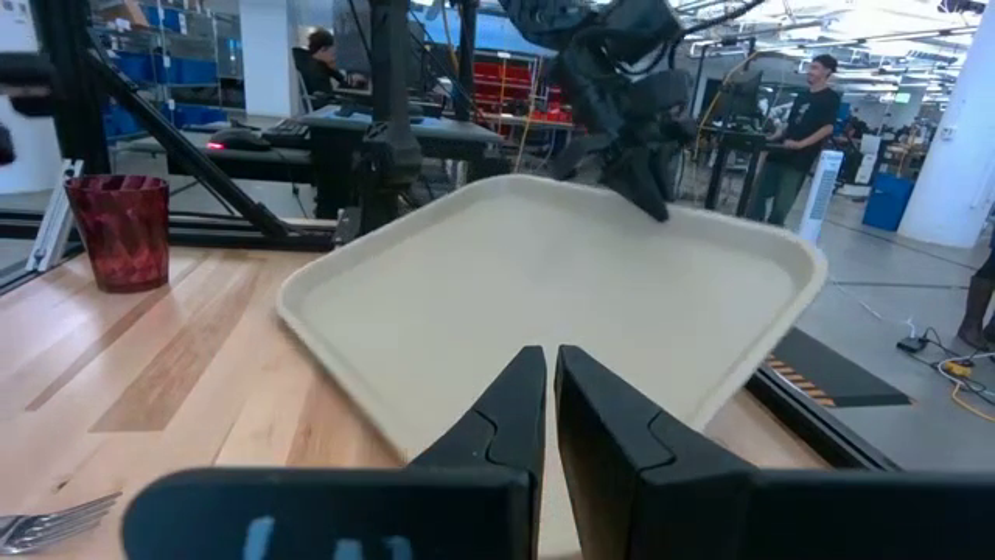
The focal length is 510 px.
If this photo were mirrored left to right, would the dark-red cup end up on the right half? -> yes
To move the dark-red cup farther from the middle of the picture, which way would it have to go, left or right? -> left
